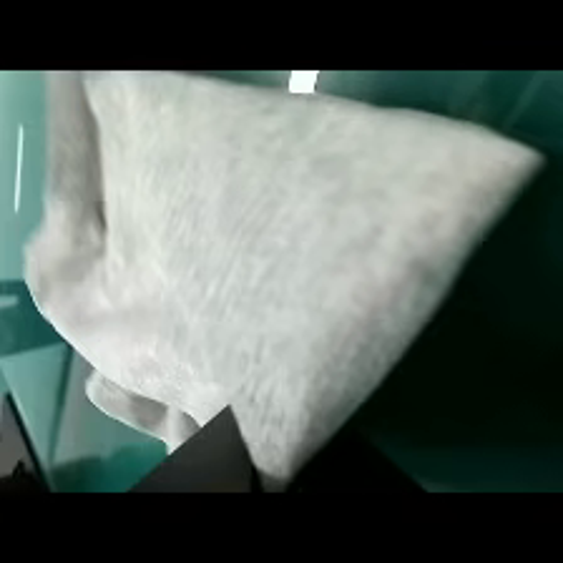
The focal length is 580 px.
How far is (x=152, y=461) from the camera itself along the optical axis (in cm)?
29.0

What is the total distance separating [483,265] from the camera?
0.437 ft

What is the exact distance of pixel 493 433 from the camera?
0.138 metres

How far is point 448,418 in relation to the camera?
0.148 metres

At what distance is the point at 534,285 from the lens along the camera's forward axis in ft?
0.412

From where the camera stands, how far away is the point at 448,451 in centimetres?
14.9

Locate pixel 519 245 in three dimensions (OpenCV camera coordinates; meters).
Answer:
(0.060, -0.015, 0.127)

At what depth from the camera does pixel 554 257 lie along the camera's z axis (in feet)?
0.399

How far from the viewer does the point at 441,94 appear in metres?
0.140

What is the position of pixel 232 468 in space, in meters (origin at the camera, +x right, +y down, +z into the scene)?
(-0.002, 0.031, 0.113)

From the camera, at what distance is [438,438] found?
0.151 meters
